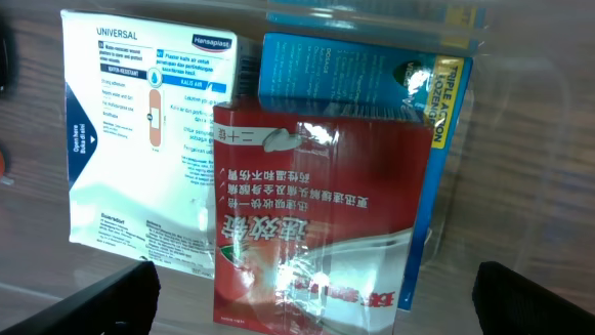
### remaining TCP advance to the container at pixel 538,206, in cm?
Around 7 cm forward.

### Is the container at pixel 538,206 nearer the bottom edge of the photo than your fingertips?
No.

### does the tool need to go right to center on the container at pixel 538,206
yes

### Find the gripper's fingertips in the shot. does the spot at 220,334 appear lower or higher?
In the shot, the spot at 220,334 appears lower than the gripper's fingertips.

